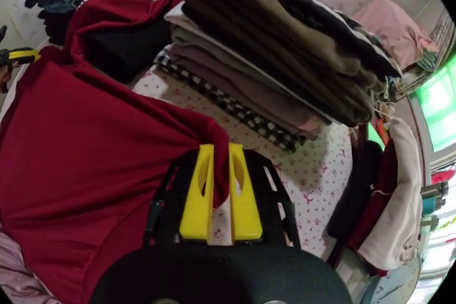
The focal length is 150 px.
[request] Compared to 0.06m, is the pink garment at column 290, row 114 wider?
[reply] No
